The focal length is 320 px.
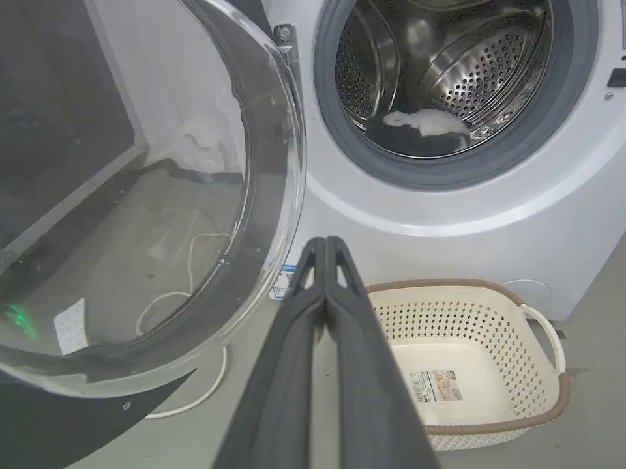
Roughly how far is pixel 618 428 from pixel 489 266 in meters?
0.328

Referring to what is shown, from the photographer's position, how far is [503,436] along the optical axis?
0.421 metres

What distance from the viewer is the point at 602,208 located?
434 mm

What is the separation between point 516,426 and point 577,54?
1.465ft

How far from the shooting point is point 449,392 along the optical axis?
548 mm

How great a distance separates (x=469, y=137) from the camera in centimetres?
53.8

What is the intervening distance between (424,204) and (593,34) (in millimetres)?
291

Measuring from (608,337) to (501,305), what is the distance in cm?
28.5

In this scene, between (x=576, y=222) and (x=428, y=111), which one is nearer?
(x=576, y=222)

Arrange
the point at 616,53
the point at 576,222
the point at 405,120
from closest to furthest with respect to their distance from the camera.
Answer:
the point at 616,53, the point at 576,222, the point at 405,120

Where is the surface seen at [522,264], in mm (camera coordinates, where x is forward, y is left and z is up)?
(527, -358, -53)

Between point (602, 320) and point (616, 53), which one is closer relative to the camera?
point (616, 53)

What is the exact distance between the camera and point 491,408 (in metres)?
0.520

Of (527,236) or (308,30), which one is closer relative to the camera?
(308,30)

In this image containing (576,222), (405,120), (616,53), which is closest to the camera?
(616,53)

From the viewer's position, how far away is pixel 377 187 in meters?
0.508

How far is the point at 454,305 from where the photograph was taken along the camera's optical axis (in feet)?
1.896

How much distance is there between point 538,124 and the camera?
0.401 m

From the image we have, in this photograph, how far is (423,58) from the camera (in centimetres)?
68.9

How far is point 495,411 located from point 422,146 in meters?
0.472

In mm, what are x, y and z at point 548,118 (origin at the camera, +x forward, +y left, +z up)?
(393, -308, 152)

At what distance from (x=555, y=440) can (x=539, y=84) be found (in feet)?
1.773

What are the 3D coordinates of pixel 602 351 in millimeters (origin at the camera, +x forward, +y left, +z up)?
(574, -557, -227)
